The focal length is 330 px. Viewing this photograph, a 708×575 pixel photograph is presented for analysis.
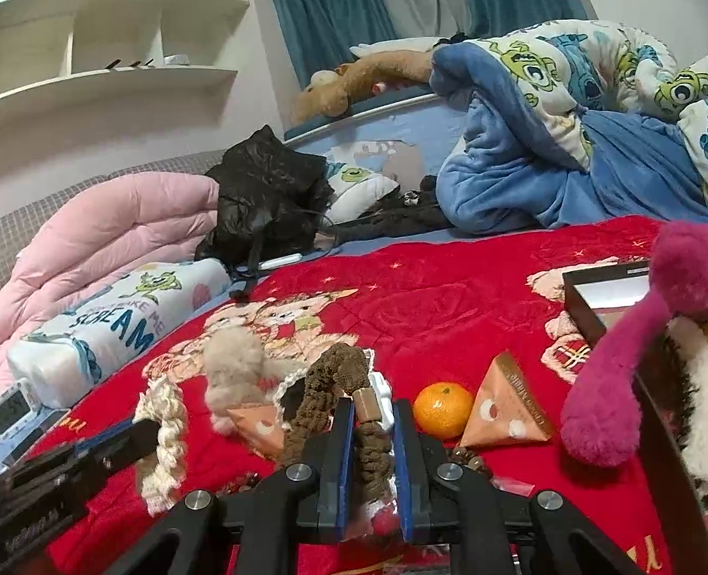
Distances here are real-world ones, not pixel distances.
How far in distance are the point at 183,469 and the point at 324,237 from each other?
3.196 feet

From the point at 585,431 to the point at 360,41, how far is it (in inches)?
85.97

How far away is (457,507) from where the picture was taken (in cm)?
6.3

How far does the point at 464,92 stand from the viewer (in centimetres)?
74.9

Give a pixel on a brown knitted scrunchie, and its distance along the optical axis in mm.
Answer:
(334, 380), 128 mm

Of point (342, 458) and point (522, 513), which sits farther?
point (342, 458)

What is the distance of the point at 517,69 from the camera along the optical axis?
57.0 cm

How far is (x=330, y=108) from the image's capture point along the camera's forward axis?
1.217 meters

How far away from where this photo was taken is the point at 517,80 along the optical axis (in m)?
0.571

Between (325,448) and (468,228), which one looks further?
(468,228)

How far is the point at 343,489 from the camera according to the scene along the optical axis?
0.227ft

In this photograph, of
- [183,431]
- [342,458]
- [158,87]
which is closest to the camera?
[342,458]

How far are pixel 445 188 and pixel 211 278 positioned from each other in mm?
638

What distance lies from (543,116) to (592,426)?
0.719 m

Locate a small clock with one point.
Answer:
[8,404]

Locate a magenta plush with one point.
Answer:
[686,302]

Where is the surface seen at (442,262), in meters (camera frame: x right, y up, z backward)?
(0.154, 0.045, -0.566)

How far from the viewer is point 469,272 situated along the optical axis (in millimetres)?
491

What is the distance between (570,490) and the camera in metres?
0.120

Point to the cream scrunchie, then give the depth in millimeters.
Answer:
(167,442), 118 millimeters

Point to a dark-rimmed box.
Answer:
(696,523)

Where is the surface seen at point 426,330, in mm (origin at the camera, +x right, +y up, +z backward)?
(78, -46, -350)
